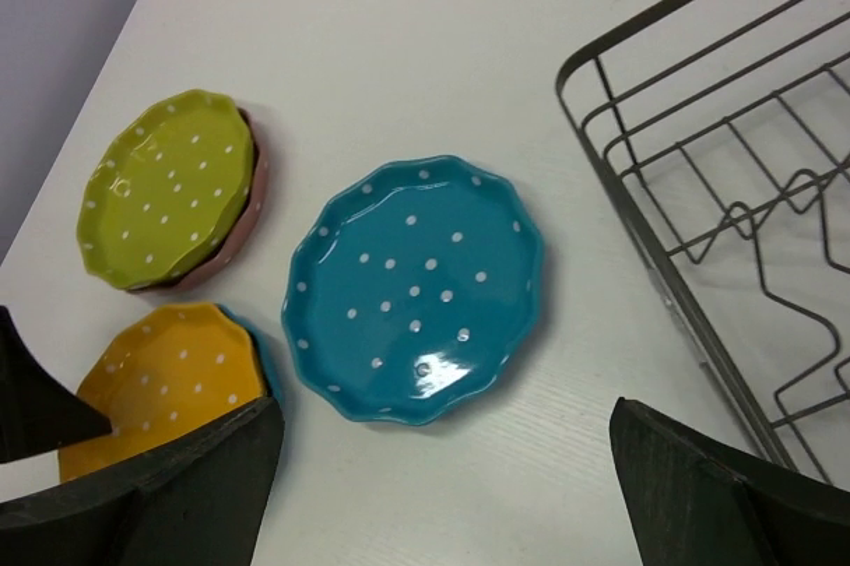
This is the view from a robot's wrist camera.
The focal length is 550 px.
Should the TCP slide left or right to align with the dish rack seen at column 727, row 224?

Right

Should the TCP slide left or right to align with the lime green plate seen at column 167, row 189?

Left

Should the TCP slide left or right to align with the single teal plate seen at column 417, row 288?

Left

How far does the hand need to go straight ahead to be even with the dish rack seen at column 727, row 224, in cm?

18.4 cm

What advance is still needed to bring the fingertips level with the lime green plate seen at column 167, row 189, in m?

0.337 m

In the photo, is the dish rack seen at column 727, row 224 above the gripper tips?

Yes

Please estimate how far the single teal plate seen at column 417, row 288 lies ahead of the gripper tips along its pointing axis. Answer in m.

0.198 m

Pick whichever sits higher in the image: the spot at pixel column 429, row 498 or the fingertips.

The fingertips

